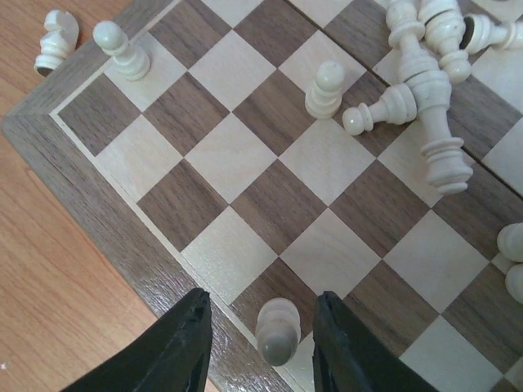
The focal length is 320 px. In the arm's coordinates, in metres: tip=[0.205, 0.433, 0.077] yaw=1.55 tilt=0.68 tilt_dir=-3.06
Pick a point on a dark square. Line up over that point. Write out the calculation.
Dark square: at (100, 112)
Spot straight below the gripper: (273, 290)
Error right in the picture ≈ -0.082 m
Error up in the picture ≈ 0.081 m
Picture right, in the arm's axes = (cos(yaw), sin(yaw)) = (cos(1.55), sin(1.55)) = (0.021, 1.000)
Picture up, in the arm's axes = (-sin(yaw), cos(yaw)) = (-1.000, 0.021)
Move = error right * picture right + error up * picture up = -0.082 * (0.021, 1.000) + 0.081 * (-1.000, 0.021) = (-0.083, -0.080) m
Target = tip + move = (0.205, 0.433) + (-0.083, -0.080) = (0.122, 0.353) m
Distance to move = sqrt((-0.083)^2 + (-0.080)^2) = 0.115 m
Lined up already (within 0.02 m)? 0.115 >= 0.02, so no
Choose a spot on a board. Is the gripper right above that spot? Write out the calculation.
Board: at (197, 171)
Spot straight below the gripper: (273, 290)
Error right in the picture ≈ -0.034 m
Error up in the picture ≈ 0.051 m
Picture right, in the arm's axes = (cos(yaw), sin(yaw)) = (cos(1.55), sin(1.55)) = (0.021, 1.000)
Picture up, in the arm's axes = (-sin(yaw), cos(yaw)) = (-1.000, 0.021)
Move = error right * picture right + error up * picture up = -0.034 * (0.021, 1.000) + 0.051 * (-1.000, 0.021) = (-0.052, -0.033) m
Target = tip + move = (0.205, 0.433) + (-0.052, -0.033) = (0.153, 0.400) m
Distance to move = sqrt((-0.052)^2 + (-0.033)^2) = 0.062 m
Lined up (within 0.02 m)? 0.062 >= 0.02, so no
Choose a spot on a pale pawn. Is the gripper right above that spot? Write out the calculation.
Pale pawn: at (395, 108)
Spot straight below the gripper: (273, 290)
Error right in the picture ≈ 0.051 m
Error up in the picture ≈ 0.072 m
Picture right, in the arm's axes = (cos(yaw), sin(yaw)) = (cos(1.55), sin(1.55)) = (0.021, 1.000)
Picture up, in the arm's axes = (-sin(yaw), cos(yaw)) = (-1.000, 0.021)
Move = error right * picture right + error up * picture up = 0.051 * (0.021, 1.000) + 0.072 * (-1.000, 0.021) = (-0.071, 0.053) m
Target = tip + move = (0.205, 0.433) + (-0.071, 0.053) = (0.134, 0.486) m
Distance to move = sqrt((-0.071)^2 + 0.053^2) = 0.089 m
Lined up (within 0.02 m)? 0.089 >= 0.02, so no
